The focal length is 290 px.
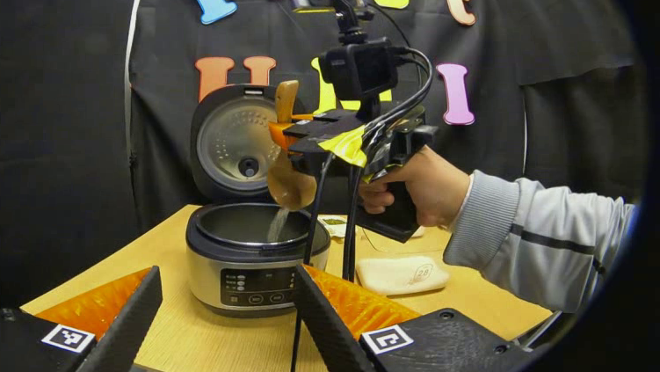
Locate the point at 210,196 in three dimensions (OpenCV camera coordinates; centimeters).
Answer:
(-23.2, 2.7, 51.5)

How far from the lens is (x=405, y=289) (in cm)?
48.8

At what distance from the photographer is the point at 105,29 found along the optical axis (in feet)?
2.157

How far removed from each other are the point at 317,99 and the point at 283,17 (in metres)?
0.435

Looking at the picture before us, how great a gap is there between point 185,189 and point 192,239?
78.2cm

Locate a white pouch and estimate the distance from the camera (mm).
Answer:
[403,275], 542 mm

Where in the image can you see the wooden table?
[204, 348]

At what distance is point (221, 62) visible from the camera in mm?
953

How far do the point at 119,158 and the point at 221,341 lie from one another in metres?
0.950

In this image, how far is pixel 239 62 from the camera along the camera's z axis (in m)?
0.972

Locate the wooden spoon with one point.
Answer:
(290,182)

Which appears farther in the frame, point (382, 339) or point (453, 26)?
point (453, 26)

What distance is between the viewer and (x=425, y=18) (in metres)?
1.068

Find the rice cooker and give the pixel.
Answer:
(253, 261)

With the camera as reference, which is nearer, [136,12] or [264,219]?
[264,219]

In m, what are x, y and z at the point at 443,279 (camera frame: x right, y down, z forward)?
(0.252, 0.221, 0.531)

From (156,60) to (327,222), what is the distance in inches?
38.73

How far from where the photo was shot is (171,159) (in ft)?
3.191

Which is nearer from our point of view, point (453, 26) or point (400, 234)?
point (400, 234)

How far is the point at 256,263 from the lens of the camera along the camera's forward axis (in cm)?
33.5

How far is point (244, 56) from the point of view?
972 mm
